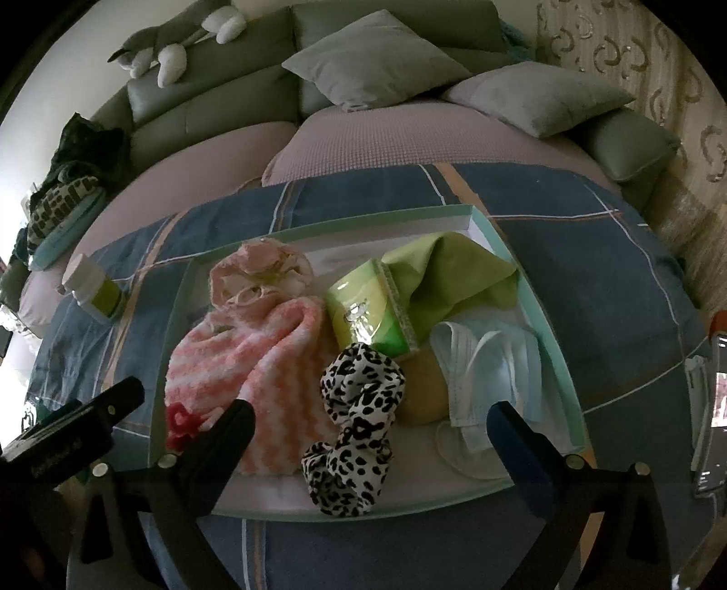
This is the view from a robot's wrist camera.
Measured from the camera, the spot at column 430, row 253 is 17 cm away.
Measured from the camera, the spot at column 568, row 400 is 14 cm away.
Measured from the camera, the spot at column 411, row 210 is 24 cm away.
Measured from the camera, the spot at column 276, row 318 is 17 cm away.
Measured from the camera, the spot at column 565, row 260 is 23 cm away.
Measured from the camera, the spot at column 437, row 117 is 48 cm away.
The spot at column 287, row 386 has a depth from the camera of 16 cm.
